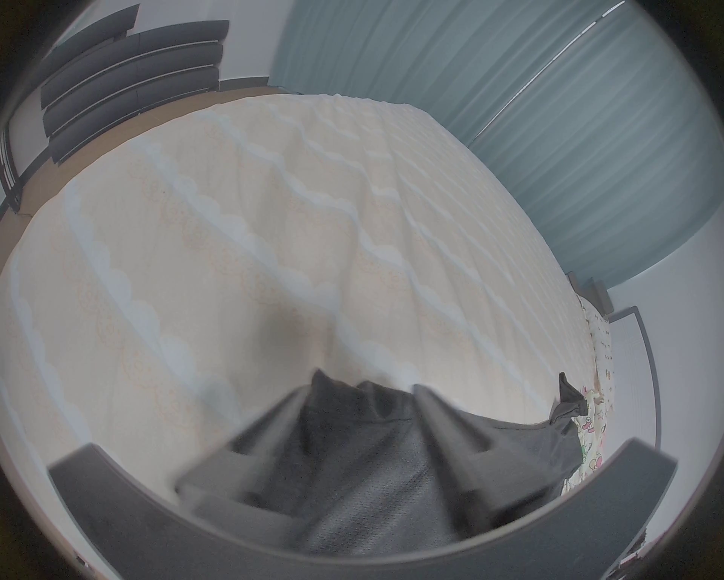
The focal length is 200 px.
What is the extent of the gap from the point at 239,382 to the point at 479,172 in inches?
32.64

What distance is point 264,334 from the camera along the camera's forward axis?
99 millimetres

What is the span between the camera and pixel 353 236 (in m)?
0.157

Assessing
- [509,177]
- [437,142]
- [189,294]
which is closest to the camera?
[189,294]

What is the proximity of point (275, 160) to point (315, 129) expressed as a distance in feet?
0.337

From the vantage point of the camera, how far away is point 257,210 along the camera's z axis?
0.127m

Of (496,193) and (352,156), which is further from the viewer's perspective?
(496,193)

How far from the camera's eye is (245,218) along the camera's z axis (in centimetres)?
12.0

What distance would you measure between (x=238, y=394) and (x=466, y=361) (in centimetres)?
17.3

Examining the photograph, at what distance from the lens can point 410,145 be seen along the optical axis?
33.6 centimetres

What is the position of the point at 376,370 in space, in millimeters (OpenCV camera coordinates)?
(10, 51, 119)

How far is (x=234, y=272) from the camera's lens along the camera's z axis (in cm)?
10.4

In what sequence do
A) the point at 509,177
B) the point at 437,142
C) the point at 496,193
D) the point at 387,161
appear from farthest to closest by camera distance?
the point at 509,177 > the point at 496,193 > the point at 437,142 > the point at 387,161

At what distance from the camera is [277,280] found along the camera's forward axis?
0.378 ft

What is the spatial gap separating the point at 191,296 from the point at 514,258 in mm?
491

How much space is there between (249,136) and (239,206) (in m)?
0.100

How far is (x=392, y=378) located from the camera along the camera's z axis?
0.120 meters

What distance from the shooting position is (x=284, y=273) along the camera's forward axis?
4.69 inches

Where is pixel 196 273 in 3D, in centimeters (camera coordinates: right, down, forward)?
(-9.6, -1.0, 9.3)

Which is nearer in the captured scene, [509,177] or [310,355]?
[310,355]

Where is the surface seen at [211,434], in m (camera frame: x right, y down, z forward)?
(-0.072, 0.069, 0.066)

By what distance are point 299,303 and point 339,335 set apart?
0.103 ft

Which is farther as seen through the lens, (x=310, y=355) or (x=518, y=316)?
(x=518, y=316)
